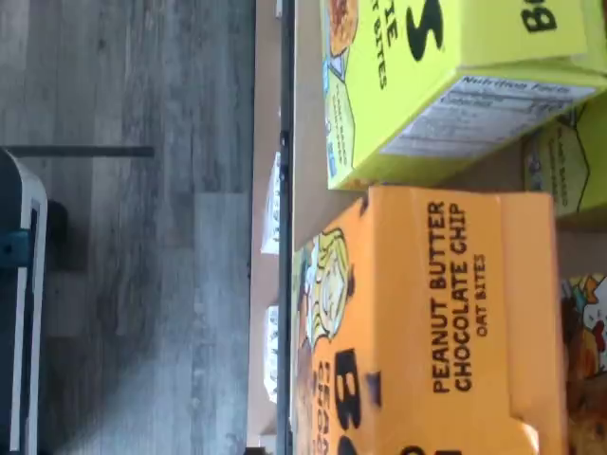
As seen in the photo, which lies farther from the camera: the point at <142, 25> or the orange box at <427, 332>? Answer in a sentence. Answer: The point at <142, 25> is further.
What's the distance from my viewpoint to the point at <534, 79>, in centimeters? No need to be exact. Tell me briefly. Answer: 16 centimeters from the camera.
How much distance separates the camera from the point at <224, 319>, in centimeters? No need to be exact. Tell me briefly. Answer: 99 centimeters.
